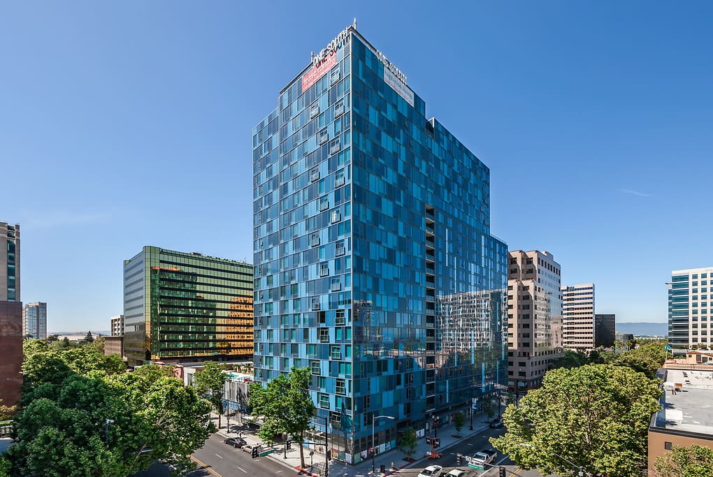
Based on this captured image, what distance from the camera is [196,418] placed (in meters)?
43.6

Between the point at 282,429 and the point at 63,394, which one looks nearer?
the point at 63,394

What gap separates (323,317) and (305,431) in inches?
740

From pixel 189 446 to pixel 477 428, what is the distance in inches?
2146

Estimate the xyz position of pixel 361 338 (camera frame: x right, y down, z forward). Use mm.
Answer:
(671, 14758, 58531)

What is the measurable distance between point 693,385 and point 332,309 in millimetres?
58219

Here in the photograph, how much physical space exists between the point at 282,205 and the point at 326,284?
20760 millimetres

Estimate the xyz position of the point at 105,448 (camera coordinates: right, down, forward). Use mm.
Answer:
(-21570, 18051, 34125)

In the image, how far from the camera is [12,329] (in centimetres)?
4791

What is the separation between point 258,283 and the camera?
79.8m

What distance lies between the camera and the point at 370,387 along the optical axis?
193 ft

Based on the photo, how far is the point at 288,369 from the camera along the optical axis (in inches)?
2751

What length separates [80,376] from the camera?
4928 centimetres

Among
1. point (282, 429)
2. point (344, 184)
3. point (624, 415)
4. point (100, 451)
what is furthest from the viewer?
point (344, 184)

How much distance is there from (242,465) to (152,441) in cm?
1891

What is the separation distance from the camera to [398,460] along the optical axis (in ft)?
188

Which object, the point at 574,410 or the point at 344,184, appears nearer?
the point at 574,410

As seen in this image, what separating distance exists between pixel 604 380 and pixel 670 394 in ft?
64.0

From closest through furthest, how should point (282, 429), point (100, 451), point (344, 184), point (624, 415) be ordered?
point (100, 451)
point (624, 415)
point (282, 429)
point (344, 184)

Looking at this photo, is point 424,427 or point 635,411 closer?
point 635,411

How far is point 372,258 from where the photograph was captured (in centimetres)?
6212

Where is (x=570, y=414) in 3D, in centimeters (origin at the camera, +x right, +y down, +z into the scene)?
(2099, 1731, 3897)

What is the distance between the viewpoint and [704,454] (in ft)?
93.9
